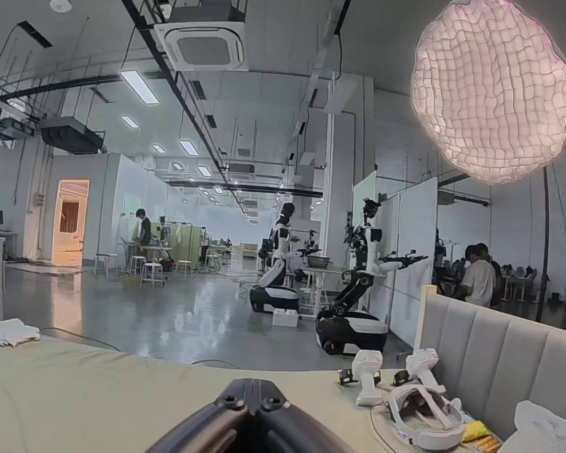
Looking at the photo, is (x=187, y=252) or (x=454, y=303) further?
(x=187, y=252)

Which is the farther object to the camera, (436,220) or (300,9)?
(300,9)

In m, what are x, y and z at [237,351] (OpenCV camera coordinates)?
(-0.402, 1.144, 2.524)

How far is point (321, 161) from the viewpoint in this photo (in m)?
7.730

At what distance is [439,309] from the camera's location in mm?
1067

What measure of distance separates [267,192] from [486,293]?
603.0cm

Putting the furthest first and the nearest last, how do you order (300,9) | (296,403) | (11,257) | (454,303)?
1. (11,257)
2. (300,9)
3. (454,303)
4. (296,403)

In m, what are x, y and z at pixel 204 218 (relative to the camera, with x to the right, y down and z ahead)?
(-2.088, -0.225, 7.715)

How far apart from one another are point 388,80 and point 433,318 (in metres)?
7.000

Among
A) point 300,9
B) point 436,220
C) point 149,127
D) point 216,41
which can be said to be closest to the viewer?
point 436,220

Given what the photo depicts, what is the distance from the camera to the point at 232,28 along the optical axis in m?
2.765

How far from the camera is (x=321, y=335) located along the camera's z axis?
2728 millimetres

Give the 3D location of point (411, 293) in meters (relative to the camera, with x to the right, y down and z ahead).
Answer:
(1.421, 0.706, 3.027)

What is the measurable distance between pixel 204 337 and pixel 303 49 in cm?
586.3

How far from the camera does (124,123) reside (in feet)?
23.941

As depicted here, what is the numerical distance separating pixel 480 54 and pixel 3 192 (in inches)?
361.07

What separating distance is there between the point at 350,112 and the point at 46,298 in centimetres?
699.6

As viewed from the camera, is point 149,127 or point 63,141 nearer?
point 63,141

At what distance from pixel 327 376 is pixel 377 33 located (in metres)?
6.069

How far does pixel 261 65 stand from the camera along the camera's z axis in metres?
6.384

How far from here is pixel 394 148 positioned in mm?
7958

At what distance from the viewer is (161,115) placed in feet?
24.023

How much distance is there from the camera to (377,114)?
743.0 centimetres
